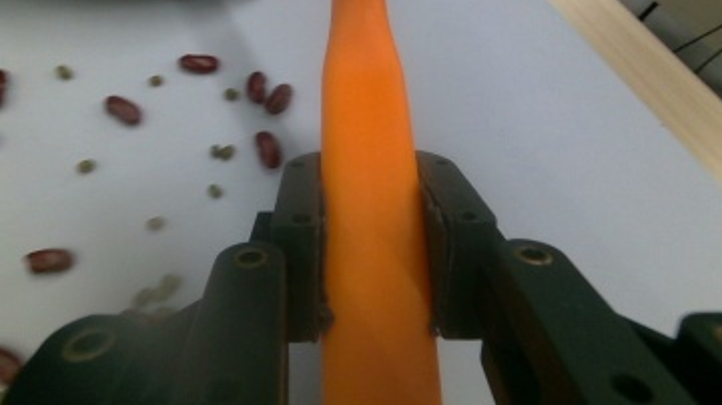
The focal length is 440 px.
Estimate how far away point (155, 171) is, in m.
0.156
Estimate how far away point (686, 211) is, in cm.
20.2
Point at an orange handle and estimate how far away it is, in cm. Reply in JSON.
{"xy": [380, 359], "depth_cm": 7.4}
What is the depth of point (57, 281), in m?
0.131
